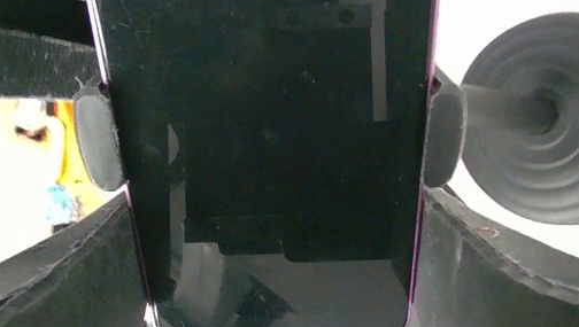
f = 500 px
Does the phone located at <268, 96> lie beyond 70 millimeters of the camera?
yes
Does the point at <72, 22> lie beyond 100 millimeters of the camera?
yes
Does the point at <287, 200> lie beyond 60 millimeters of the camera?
yes
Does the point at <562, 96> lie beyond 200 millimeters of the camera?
yes
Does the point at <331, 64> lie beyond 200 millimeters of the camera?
no
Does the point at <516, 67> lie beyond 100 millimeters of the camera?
yes
